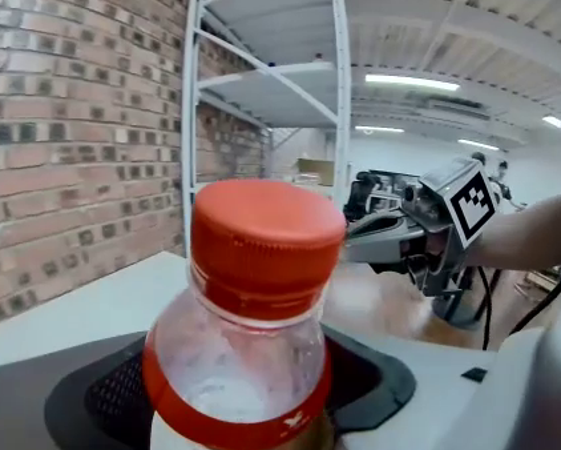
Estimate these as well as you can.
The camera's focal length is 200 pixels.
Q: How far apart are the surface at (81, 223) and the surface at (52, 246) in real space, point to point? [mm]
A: around 110 mm
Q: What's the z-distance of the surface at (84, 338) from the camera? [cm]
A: around 28.1 cm
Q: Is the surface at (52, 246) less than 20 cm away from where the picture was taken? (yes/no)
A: no
